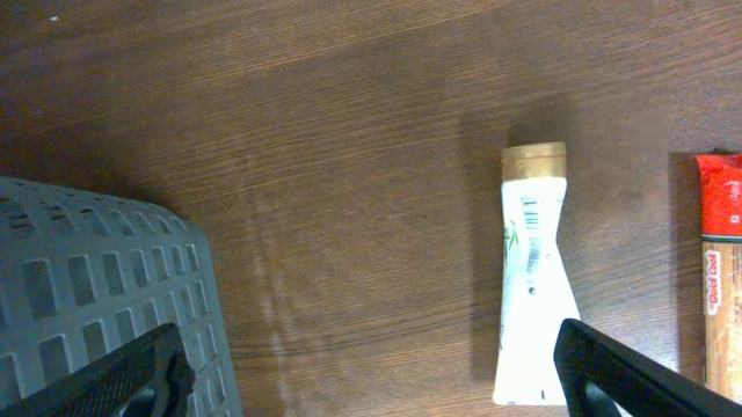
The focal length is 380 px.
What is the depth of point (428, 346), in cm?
33.9
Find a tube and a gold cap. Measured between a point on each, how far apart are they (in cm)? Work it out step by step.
Tube: at (539, 302), depth ≈ 29.6 cm
Gold cap: at (531, 161), depth ≈ 29.3 cm
Difference in the image plane ≈ 11.2 cm
Depth difference = 29.6 - 29.3 = 0.3 cm
Straight-line distance = √(difference in the image plane² + depth difference²) = √(11.2² + 0.3²) = 11.2 cm
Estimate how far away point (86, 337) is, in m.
0.189
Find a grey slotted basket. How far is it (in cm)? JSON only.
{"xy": [107, 268], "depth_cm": 21.4}
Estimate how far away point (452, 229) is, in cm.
33.7
